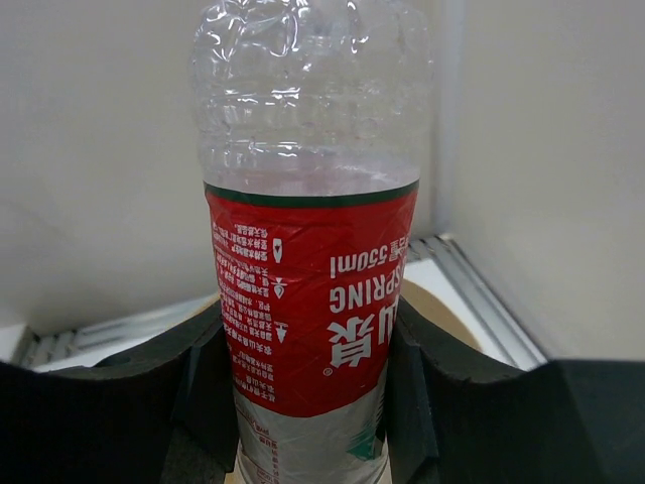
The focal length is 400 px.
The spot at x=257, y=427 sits 0.101 m from the camera.
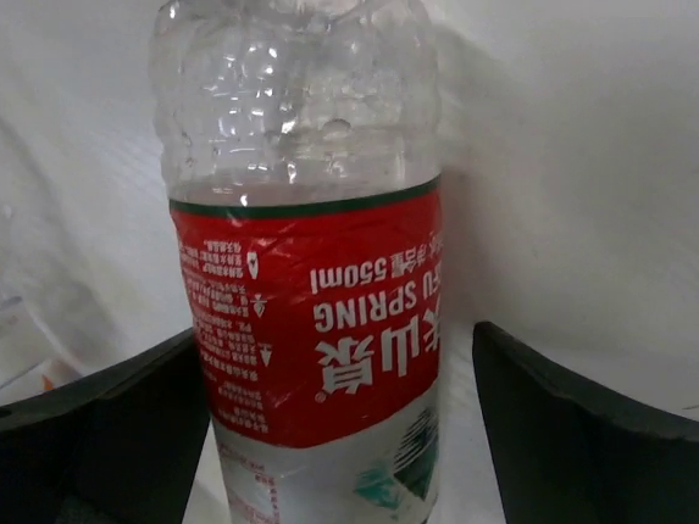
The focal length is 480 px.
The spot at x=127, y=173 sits 0.163 m from the camera.
